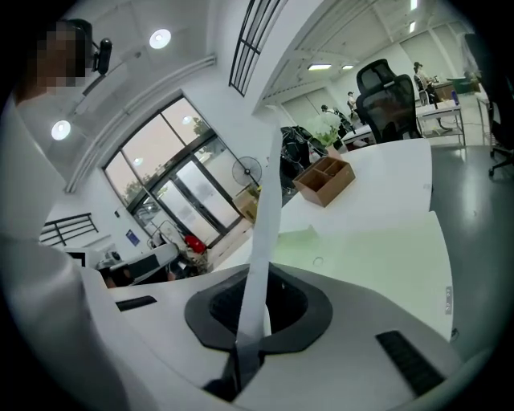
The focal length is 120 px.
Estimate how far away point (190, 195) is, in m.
3.099
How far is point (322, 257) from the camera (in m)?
0.280
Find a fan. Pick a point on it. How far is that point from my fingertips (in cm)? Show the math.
Where the fingertips would meet: at (255, 261), depth ≈ 10.7 cm
Fan: at (246, 170), depth ≈ 296.1 cm
Ahead = object depth − fingertip depth = 296.1 − 10.7 = 285.4 cm
Right of the fingertips ≈ -40.0 cm
Down from the fingertips ≈ -90.4 cm
Distance = √(ahead² + right² + down²) = √(285.4² + (-40.0)² + (-90.4)²) = 302.0 cm
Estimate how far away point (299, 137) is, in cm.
196.2
